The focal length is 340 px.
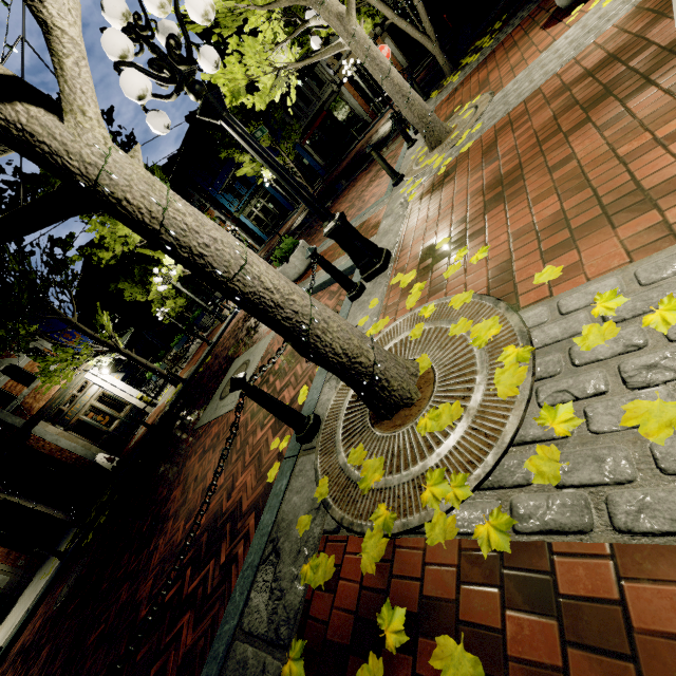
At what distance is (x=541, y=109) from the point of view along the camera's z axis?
3.73m

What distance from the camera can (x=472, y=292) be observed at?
8.33 ft

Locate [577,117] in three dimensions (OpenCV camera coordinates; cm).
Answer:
(214, -197, 303)

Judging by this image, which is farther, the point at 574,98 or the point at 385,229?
the point at 385,229

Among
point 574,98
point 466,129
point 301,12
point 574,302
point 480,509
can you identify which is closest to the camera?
point 480,509

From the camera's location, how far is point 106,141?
1.58m

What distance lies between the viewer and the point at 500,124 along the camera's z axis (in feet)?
14.4

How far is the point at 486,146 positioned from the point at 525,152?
3.55ft

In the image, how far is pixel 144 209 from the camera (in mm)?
1647

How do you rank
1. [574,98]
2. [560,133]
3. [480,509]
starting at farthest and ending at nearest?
[574,98] > [560,133] > [480,509]

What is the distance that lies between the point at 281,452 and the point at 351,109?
29.1 meters

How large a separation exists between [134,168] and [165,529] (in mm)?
5125

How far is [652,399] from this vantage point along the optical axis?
128 centimetres

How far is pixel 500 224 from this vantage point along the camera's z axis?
2.90m

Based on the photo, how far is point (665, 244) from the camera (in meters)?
1.66

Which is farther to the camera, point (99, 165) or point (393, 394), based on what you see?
point (393, 394)

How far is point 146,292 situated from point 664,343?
35.6 meters

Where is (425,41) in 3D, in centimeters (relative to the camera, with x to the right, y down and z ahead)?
(244, -828, 945)

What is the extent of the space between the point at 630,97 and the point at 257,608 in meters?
4.62

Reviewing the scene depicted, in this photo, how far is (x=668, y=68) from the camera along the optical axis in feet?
8.16

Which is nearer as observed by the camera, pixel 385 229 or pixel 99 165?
pixel 99 165

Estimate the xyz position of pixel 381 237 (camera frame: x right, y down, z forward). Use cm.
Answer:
(68, -155, 521)

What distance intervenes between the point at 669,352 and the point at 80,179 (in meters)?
2.62
